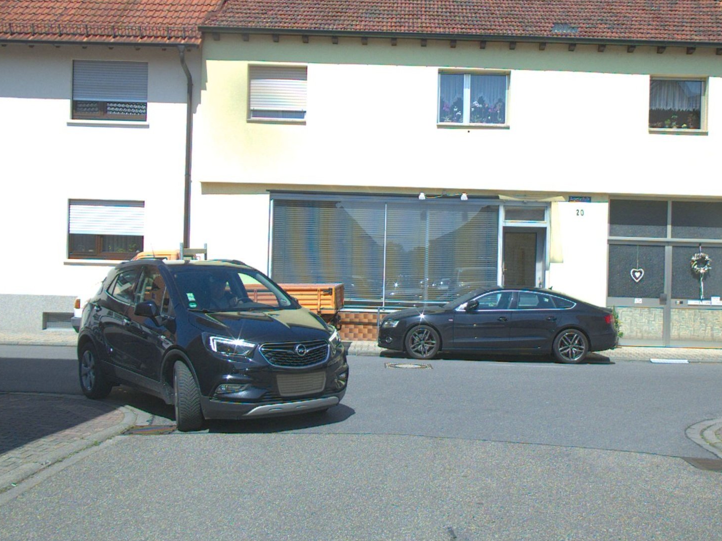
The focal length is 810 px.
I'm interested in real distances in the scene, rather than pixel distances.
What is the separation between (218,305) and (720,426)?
5.91 meters

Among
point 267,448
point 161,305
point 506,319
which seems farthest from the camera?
point 506,319

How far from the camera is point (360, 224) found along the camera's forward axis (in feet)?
73.1

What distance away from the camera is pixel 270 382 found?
25.5 ft

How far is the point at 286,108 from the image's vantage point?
1836 cm

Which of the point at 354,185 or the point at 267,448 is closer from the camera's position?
the point at 267,448

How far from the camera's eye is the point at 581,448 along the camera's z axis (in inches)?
293

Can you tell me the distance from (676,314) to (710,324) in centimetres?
82

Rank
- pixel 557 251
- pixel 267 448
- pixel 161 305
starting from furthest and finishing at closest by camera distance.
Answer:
pixel 557 251 > pixel 161 305 > pixel 267 448

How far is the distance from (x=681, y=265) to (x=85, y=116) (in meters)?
13.9

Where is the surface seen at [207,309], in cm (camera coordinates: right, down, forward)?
(-180, 43, 957)

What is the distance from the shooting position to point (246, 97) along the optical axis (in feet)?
59.8

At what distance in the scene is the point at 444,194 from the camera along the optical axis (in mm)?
18134

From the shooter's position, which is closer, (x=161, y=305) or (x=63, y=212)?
(x=161, y=305)

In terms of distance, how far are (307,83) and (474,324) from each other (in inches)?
268

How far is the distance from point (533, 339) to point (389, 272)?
7.60m

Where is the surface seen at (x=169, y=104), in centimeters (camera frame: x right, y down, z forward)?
(-431, -356, 1843)

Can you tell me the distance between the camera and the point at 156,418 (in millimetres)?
8983

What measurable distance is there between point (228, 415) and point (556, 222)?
39.1 ft

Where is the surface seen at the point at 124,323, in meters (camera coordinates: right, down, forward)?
(-2.64, 0.57, 9.16)

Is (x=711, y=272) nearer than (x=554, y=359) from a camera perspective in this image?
No

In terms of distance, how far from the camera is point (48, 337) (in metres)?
18.3

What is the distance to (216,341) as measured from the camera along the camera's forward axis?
7746 mm
